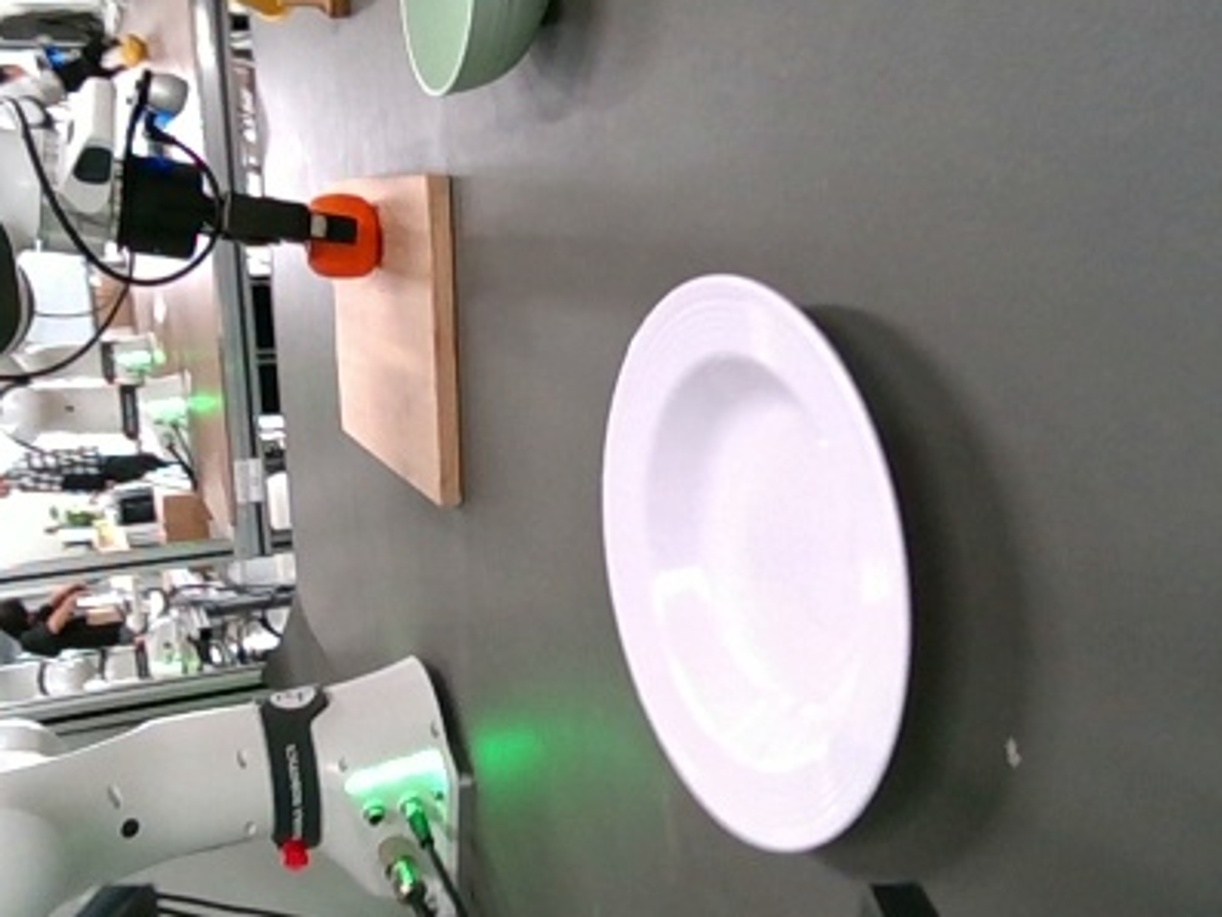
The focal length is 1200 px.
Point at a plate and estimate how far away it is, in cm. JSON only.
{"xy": [758, 561], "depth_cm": 49.2}
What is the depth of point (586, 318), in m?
0.639
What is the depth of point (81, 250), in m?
0.816
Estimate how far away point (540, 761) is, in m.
0.787
